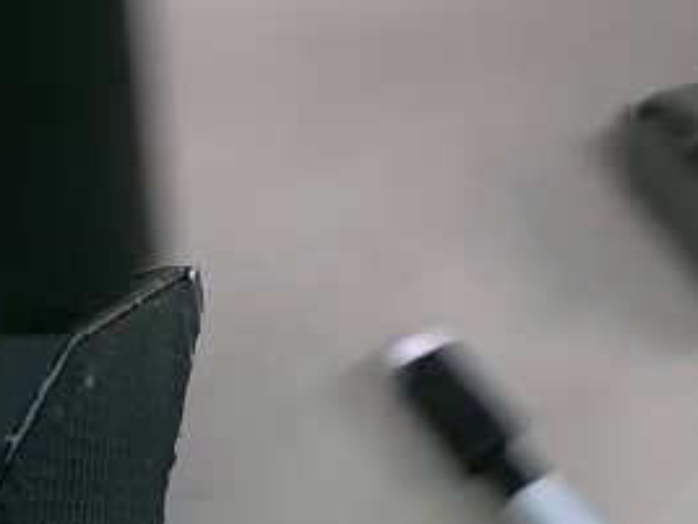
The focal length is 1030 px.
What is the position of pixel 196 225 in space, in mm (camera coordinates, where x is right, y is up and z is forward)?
(-34, 8, 239)

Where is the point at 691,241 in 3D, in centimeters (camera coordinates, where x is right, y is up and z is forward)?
(7.9, 0.5, 23.1)

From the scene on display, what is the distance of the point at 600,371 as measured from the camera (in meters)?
0.209

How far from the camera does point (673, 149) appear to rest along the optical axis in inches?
9.06

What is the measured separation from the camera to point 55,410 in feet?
0.243

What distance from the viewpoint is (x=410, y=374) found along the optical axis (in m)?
0.204

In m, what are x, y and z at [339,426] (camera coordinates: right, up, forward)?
(-0.001, -0.031, 0.201)

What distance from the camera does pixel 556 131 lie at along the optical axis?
263mm

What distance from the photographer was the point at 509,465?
0.190 metres

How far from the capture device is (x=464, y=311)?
0.726ft

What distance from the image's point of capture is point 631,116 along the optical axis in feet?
0.801

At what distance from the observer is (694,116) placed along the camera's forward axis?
23.1 centimetres
